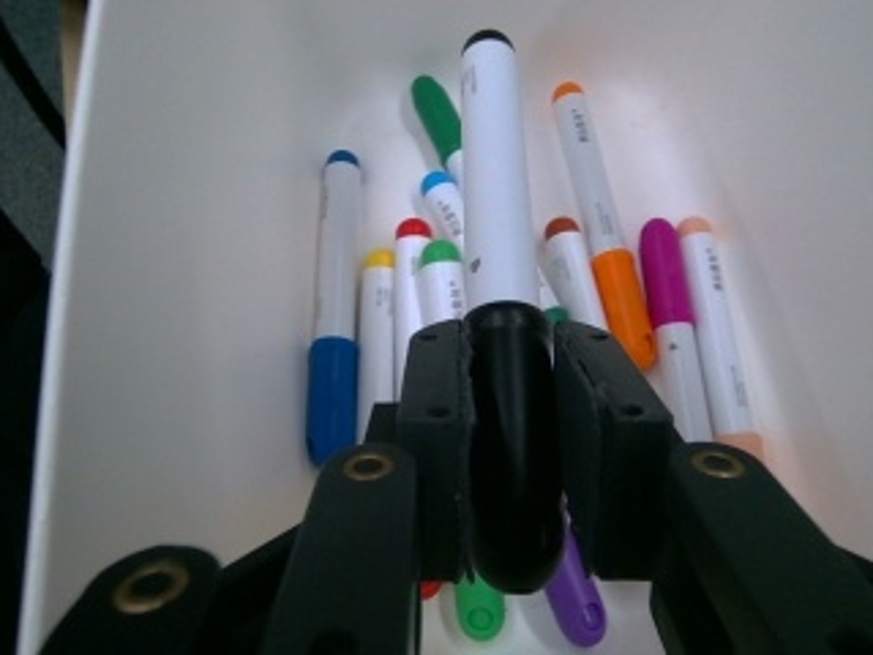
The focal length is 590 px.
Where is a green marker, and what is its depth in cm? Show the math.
Position in the image: (478, 599)
Endpoints: (456, 608), (503, 608)
Size in pixels = 503 − 456 = 47 px
Actual size ≈ 1.5 cm
Depth = focal length × actual size / size in pixels = 590 × 1.5 / 47 = 18.8 cm
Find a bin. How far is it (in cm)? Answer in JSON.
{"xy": [819, 124], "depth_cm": 18.3}
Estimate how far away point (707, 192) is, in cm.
24.4
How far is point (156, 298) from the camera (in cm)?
11.3
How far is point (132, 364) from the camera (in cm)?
10.2
